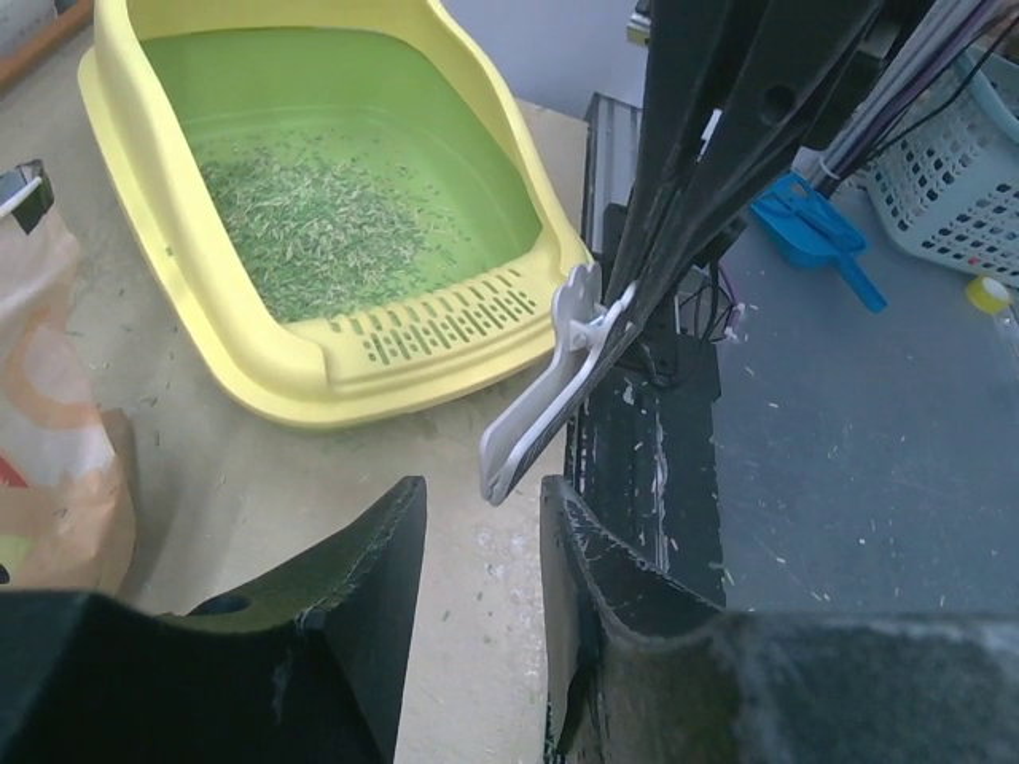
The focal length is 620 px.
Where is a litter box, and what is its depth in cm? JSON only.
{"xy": [303, 107], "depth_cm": 56.2}
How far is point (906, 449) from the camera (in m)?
0.566
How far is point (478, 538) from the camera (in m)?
0.414
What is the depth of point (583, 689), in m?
0.081
